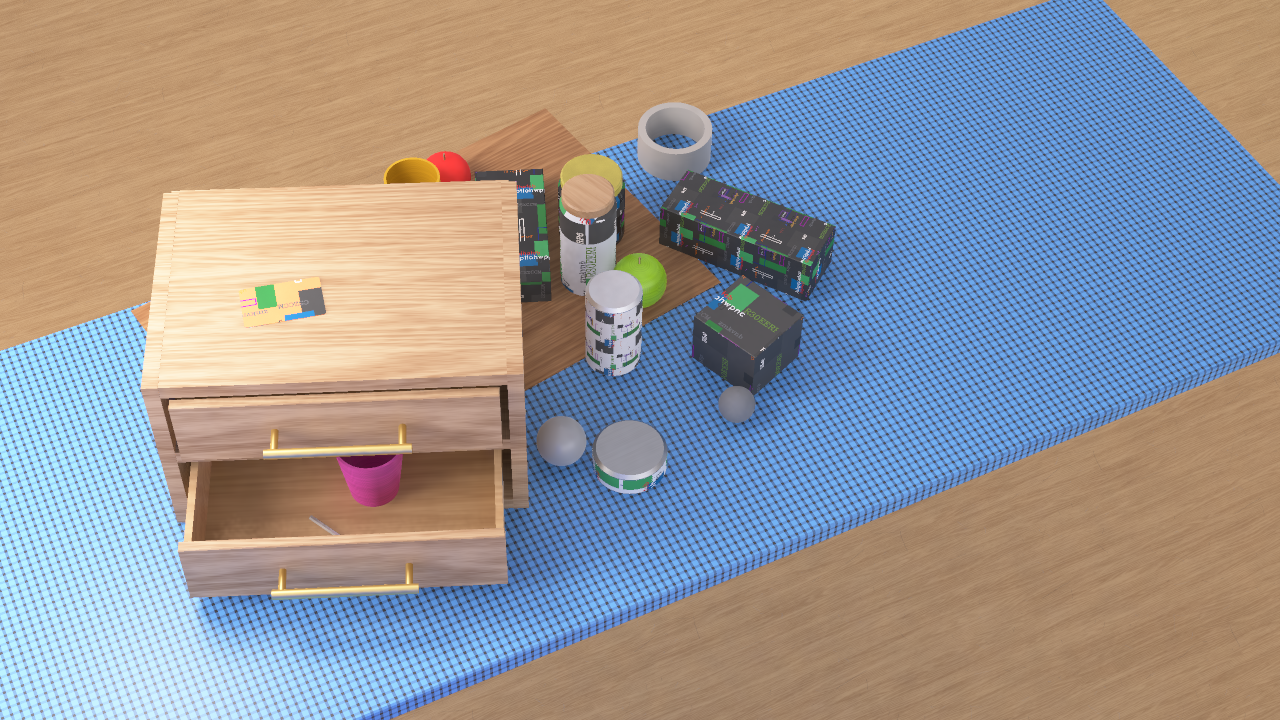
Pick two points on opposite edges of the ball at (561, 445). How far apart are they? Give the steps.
True span: about 5.5 cm
Edges: (561, 416), (561, 465)
Apparent span = 465 - 416 = 49 px
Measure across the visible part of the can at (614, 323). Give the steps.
True span: about 6.4 cm
Edges: (585, 323), (641, 323)
Apparent span = 641 - 585 = 56 px
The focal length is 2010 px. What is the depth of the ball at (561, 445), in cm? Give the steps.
Depth = focal length * true span / apparent span = 2010 * 5.5 / 49 = 225.6 cm
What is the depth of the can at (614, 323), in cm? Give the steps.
Depth = focal length * true span / apparent span = 2010 * 6.4 / 56 = 229.7 cm
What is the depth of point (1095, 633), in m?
3.233
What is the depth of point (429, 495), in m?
2.236
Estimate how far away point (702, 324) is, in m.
2.337
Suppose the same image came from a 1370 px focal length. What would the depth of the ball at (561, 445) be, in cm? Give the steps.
Depth = focal length * true span / apparent span = 1370 * 5.5 / 49 = 153.8 cm
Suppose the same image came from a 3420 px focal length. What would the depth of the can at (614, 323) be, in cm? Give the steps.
Depth = focal length * true span / apparent span = 3420 * 6.4 / 56 = 390.9 cm
